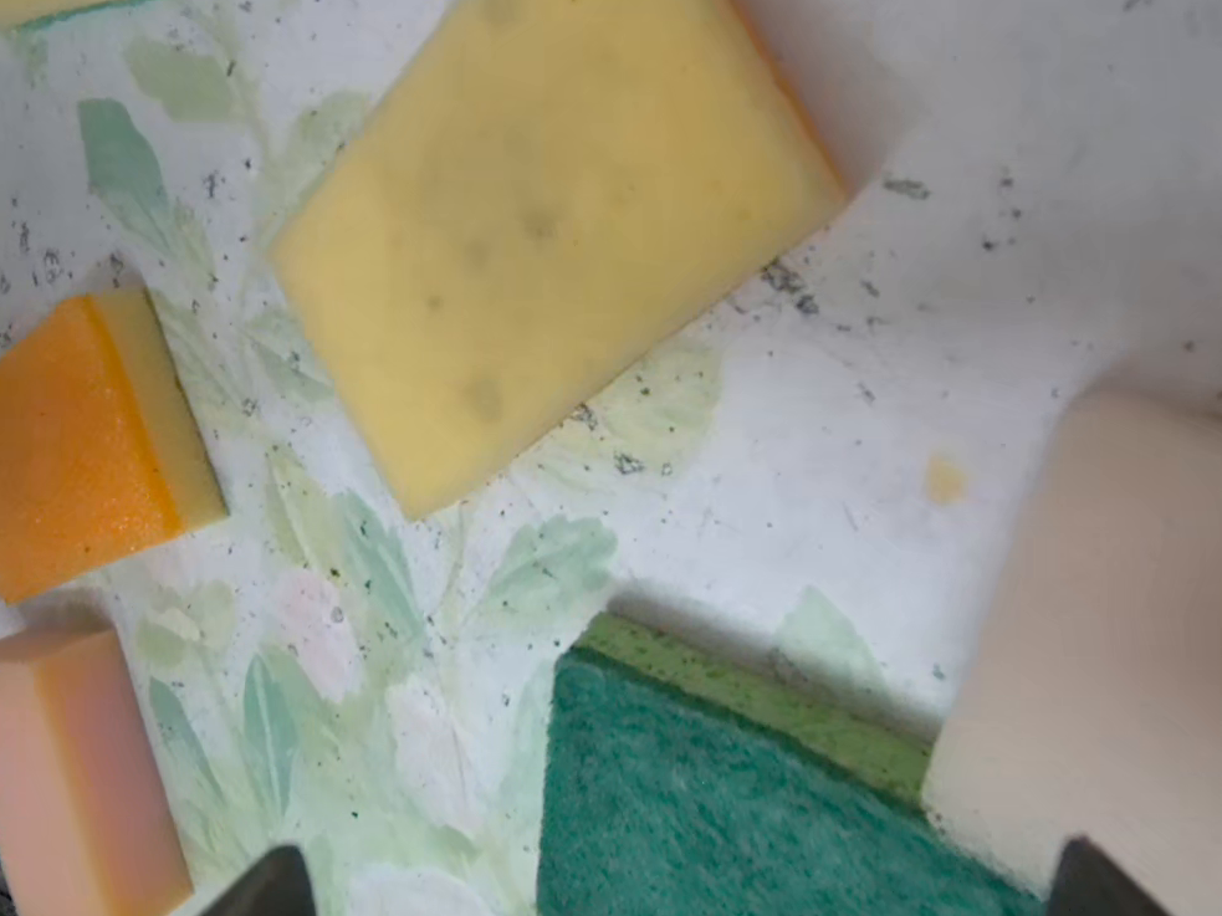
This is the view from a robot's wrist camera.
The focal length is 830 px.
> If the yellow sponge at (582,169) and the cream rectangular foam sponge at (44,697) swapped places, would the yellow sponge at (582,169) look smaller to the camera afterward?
yes
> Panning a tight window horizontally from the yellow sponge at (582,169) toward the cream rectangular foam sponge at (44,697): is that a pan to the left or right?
left
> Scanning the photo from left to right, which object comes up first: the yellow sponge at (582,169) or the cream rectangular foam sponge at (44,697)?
the cream rectangular foam sponge
